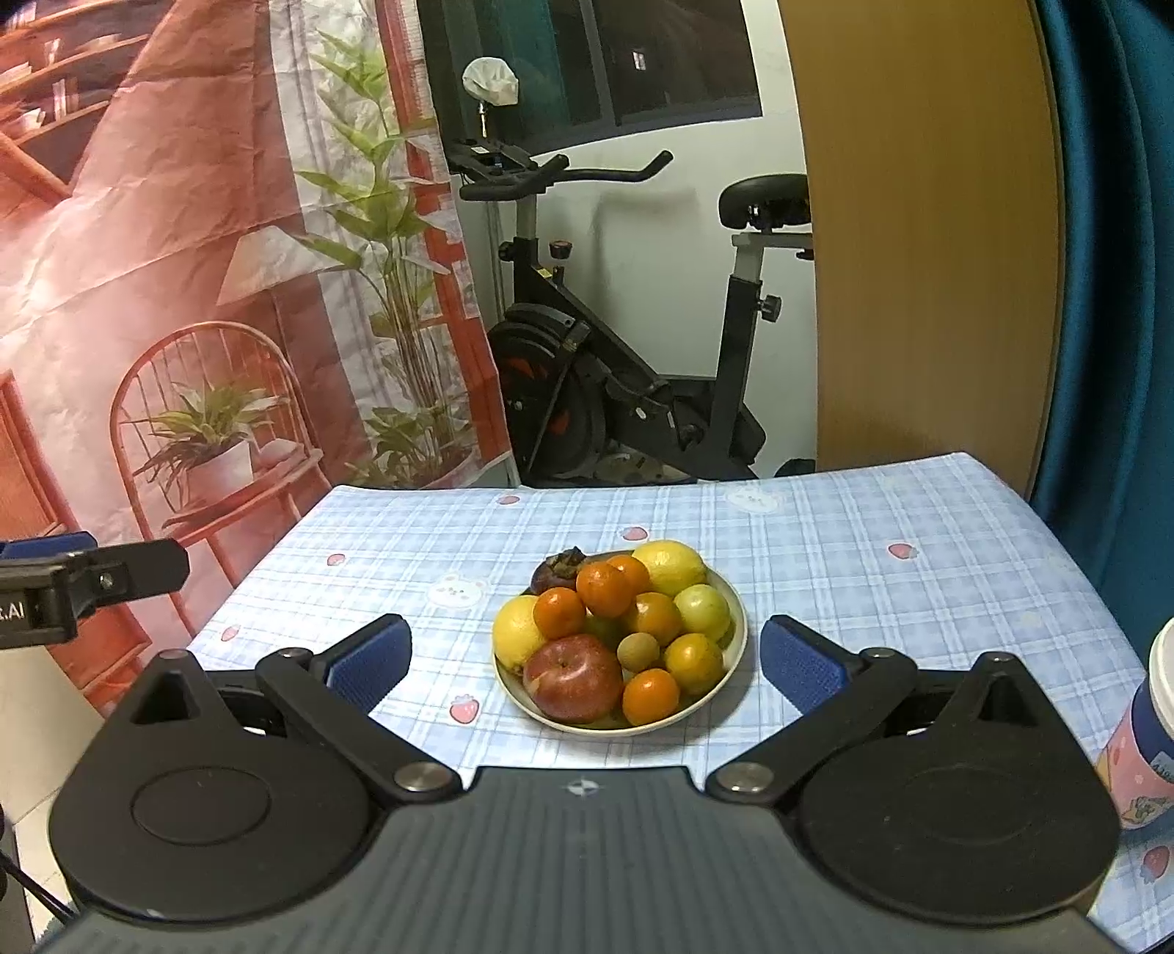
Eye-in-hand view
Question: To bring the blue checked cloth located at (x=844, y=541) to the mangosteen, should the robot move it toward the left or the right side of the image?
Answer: Left.

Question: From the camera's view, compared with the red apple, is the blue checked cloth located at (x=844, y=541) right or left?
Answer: Right.

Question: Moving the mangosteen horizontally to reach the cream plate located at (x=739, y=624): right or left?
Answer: Right.

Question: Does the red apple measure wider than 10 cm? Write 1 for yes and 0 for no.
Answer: 0

